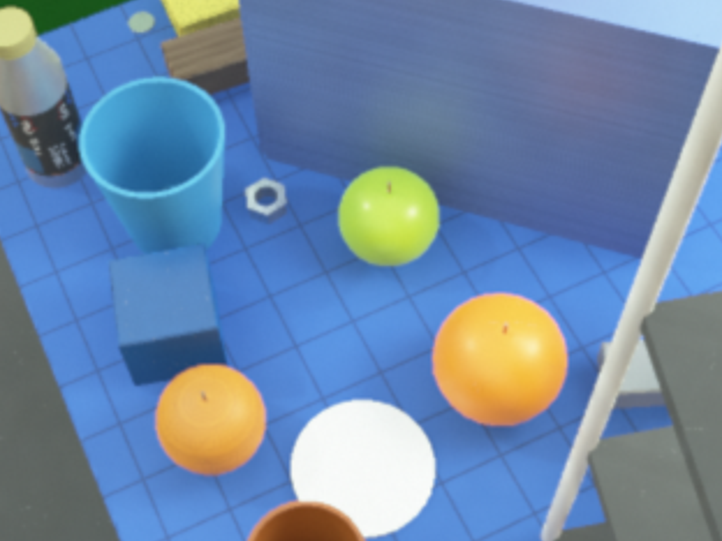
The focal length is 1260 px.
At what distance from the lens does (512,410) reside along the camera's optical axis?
738 millimetres

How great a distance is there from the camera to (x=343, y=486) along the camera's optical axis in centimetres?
76.2

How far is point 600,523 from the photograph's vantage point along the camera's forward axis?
0.743 metres

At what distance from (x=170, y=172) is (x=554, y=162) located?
26.2cm

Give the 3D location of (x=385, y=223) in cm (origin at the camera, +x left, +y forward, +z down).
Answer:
(-1.5, 79.2, -3.0)

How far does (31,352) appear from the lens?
165.0 cm

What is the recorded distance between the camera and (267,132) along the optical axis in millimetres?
854

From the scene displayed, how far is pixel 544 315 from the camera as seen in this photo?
75.3cm

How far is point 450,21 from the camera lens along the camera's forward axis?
0.698 meters

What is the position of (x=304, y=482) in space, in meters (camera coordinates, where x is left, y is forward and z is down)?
(0.035, 0.763, 0.128)

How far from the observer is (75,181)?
0.875 m
